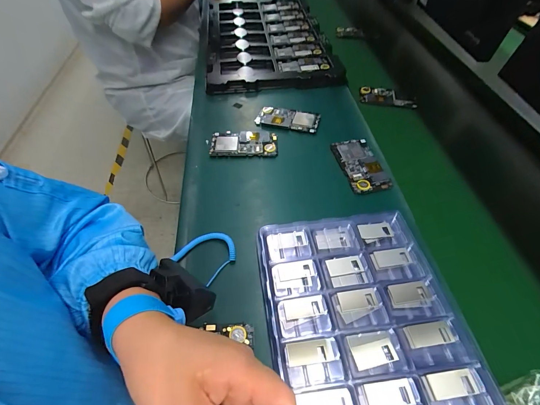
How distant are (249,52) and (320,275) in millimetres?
664

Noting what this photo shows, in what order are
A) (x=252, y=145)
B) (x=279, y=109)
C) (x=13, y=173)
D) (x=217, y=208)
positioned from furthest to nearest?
(x=279, y=109)
(x=252, y=145)
(x=217, y=208)
(x=13, y=173)

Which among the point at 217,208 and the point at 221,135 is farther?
the point at 221,135

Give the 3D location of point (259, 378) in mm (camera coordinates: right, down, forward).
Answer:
(-6, 105, 167)

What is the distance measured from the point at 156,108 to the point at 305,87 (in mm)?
461

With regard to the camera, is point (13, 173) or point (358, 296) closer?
point (13, 173)

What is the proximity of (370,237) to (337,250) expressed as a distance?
51mm

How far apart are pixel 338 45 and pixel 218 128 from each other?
1.585 feet

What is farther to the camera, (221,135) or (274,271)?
(221,135)

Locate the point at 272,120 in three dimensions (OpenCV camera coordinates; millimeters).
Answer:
(4, -167, 591)

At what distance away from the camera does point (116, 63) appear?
2.633ft

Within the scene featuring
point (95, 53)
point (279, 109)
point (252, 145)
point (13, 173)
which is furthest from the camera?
point (95, 53)

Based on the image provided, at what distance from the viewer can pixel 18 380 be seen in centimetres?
16.5

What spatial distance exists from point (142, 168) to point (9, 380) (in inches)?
57.17

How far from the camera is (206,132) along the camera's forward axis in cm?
56.7

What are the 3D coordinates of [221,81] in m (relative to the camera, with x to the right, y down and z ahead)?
(-0.113, -0.279, 0.665)

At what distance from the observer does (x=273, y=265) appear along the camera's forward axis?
364 mm

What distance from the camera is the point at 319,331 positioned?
0.31 meters

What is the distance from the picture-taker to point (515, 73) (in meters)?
0.62

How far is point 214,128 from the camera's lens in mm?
574

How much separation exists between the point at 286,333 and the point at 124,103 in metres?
0.88

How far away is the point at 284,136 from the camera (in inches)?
22.52

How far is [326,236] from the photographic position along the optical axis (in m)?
0.40
